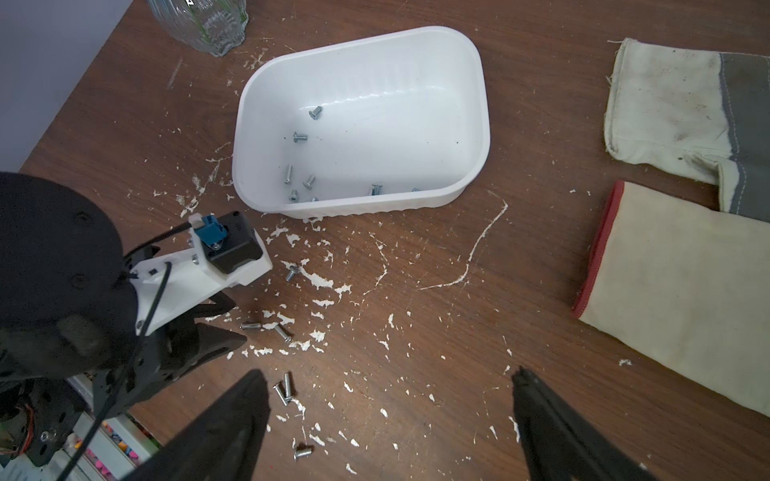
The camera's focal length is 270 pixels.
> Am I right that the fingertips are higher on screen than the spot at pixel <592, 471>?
yes
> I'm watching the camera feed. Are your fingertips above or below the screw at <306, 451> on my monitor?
above
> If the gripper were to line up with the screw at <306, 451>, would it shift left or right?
left
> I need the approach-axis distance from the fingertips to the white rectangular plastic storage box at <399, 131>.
approx. 26.6 cm
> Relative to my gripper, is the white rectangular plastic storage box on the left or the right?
right
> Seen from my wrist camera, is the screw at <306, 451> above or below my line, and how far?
down by 20.2 cm
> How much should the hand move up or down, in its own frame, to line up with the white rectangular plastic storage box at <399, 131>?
up by 4.7 cm
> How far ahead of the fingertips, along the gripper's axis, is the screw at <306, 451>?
approx. 8.0 cm
